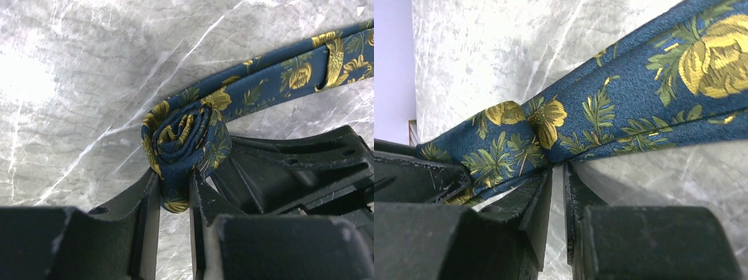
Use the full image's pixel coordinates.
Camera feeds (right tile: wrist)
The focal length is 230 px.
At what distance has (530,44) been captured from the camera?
162mm

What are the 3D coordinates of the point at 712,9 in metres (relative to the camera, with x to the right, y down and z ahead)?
(0.049, -0.043, 0.075)

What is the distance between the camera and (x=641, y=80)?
88 mm

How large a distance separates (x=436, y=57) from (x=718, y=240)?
0.379m

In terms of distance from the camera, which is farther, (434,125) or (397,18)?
(397,18)

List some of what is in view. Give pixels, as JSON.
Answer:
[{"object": "flat tie", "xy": [619, 111]}]

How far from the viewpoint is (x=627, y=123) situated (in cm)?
9.8

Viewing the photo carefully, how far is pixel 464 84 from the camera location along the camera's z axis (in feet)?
0.860

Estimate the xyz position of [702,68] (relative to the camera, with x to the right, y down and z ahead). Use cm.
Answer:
(4.4, -2.3, 7.4)

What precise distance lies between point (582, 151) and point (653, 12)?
0.238 ft

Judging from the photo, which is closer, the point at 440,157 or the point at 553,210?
the point at 440,157

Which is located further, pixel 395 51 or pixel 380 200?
pixel 395 51

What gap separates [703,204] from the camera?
9.5 cm

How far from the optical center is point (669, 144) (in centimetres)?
9.5

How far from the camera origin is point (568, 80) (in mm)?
131

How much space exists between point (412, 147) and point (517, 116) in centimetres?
6.7

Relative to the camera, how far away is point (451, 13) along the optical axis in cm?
26.0

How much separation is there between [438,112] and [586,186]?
336mm
